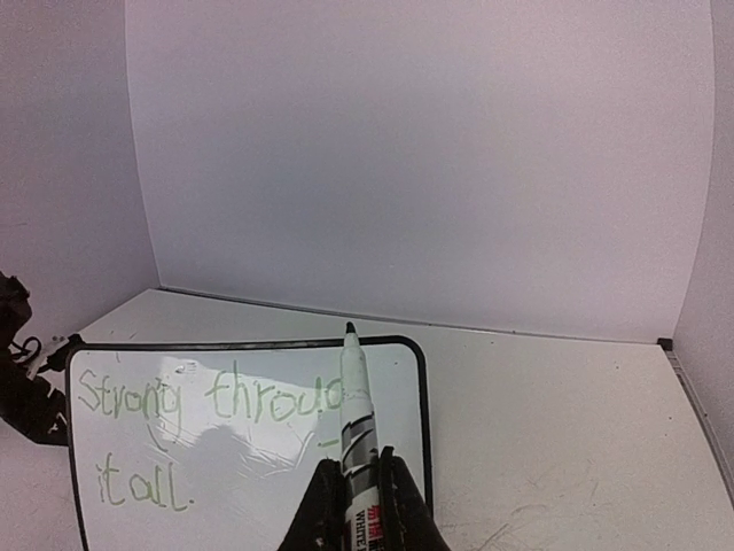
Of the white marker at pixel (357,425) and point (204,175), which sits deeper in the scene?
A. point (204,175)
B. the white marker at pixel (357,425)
A
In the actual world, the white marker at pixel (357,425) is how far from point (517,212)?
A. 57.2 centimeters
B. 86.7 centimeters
A
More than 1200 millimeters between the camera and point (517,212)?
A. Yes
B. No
B
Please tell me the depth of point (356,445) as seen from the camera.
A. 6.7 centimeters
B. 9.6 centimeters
B
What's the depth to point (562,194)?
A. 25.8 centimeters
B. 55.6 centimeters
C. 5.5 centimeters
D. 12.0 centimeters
B
